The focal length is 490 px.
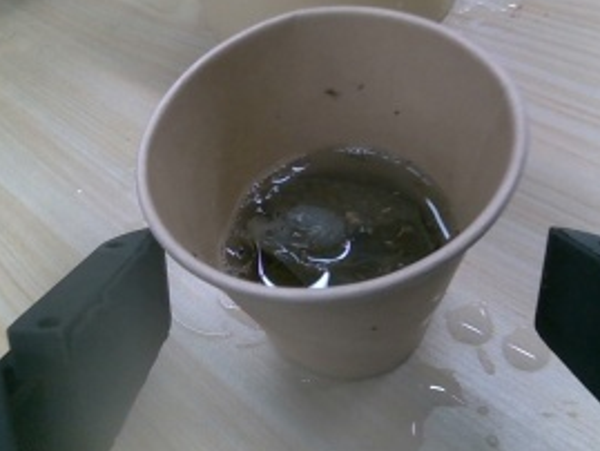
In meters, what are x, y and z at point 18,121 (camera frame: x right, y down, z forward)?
(-0.136, -0.050, 0.235)

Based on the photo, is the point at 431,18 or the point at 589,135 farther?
the point at 431,18

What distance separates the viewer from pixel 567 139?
0.185 metres

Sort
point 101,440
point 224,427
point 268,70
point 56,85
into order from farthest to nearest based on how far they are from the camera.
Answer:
1. point 56,85
2. point 224,427
3. point 268,70
4. point 101,440

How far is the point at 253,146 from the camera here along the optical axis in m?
0.132

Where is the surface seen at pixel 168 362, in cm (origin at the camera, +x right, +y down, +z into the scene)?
(-4.3, 4.5, 15.9)

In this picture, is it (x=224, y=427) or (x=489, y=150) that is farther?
(x=224, y=427)

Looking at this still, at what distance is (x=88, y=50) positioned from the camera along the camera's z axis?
0.850 ft

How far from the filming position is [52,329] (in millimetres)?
64

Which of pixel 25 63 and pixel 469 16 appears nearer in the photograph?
pixel 469 16

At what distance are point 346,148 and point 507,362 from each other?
8.0 cm

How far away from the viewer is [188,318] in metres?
0.167

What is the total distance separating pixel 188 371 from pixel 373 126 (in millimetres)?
96

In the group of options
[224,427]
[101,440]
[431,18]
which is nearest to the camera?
[101,440]

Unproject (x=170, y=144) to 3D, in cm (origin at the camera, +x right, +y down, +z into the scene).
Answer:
(-2.8, -1.8, 10.7)

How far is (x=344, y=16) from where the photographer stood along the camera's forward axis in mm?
113

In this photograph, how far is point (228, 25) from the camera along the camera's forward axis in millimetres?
227

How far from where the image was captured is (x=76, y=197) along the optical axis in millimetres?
203

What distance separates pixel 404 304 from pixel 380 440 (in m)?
0.081

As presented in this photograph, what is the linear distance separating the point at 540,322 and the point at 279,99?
0.267 ft

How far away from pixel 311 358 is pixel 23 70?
0.755 ft

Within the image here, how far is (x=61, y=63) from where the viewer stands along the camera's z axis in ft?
0.843

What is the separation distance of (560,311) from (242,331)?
0.100 m
